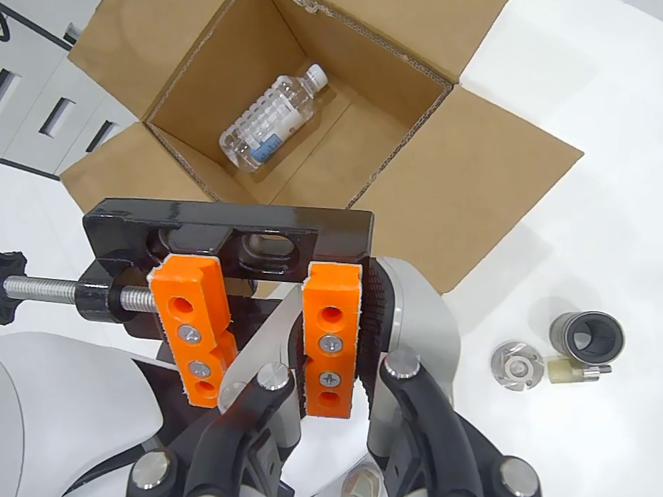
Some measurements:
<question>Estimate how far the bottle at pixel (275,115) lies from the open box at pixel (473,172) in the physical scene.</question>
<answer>13.1 in</answer>
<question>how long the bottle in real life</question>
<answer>7.6 in</answer>
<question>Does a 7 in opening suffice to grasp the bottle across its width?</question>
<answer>yes</answer>
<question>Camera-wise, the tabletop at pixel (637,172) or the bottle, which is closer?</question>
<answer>the tabletop</answer>
